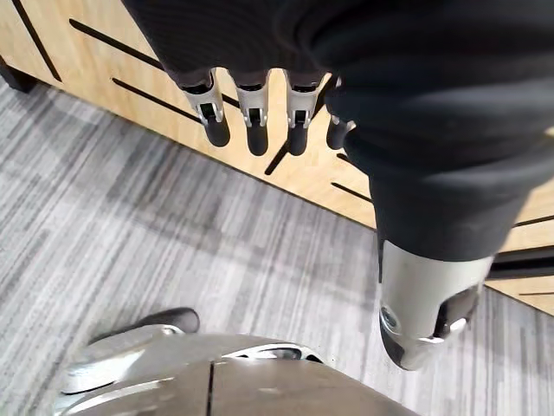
Q1. Work out how far the spot at [233, 301] is from the spot at [64, 223]. In metres, please. Just the number.
A1. 0.368

Q2. Pick the nearer of the spot at [33, 19] and the spot at [530, 347].
A2. spot at [33, 19]

Q3. Work out how far the spot at [289, 386] is from the camera's viewpoint. In metres, please. Just the number.
A3. 0.179

Q4. Measure the straight-line distance from the spot at [530, 347] to the spot at [3, 82]. In metres, please. Just the number.
A4. 1.577

